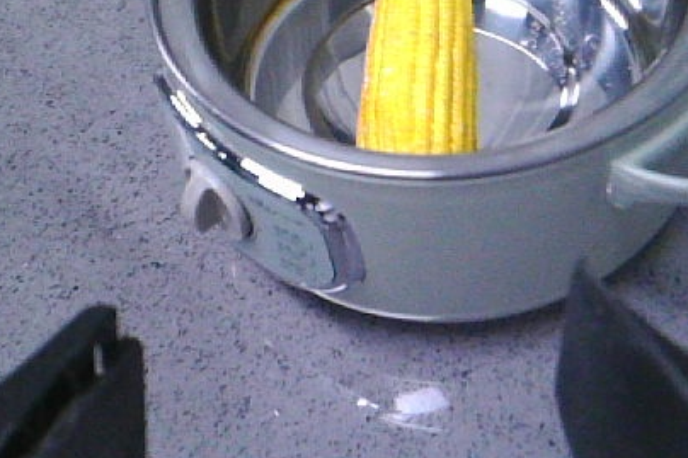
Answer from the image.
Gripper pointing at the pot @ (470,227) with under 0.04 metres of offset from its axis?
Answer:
No.
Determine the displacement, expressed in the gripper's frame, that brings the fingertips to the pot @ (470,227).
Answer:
Right 0.046 metres; down 0.064 metres; forward 0.165 metres.
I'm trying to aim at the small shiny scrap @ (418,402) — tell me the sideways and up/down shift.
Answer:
Right 0.034 metres; down 0.169 metres.
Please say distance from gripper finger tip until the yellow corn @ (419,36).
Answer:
~0.261 metres.
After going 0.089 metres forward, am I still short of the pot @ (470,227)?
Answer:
Yes.
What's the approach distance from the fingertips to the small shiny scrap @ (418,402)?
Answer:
~0.203 metres.
